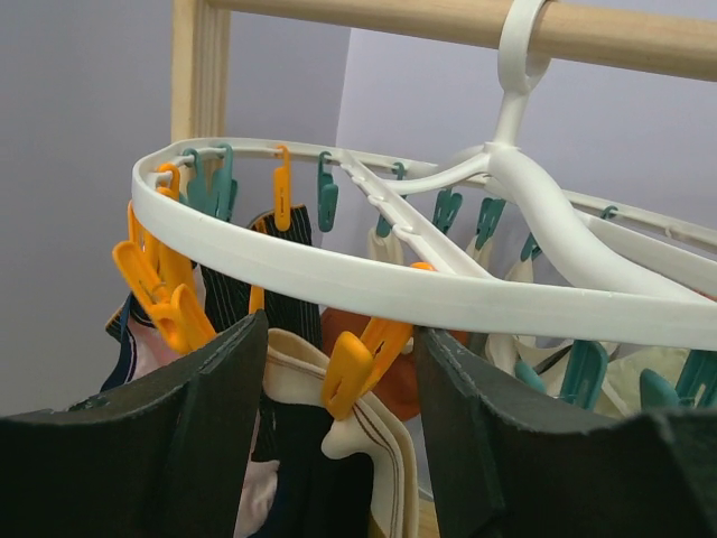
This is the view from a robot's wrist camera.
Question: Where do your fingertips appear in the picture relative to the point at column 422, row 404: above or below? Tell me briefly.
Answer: The fingertips appear above the point at column 422, row 404 in the picture.

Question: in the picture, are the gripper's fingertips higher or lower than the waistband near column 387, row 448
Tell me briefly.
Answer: The gripper's fingertips are higher in the picture.

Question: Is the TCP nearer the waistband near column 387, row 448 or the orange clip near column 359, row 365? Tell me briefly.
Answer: The orange clip sits closer.

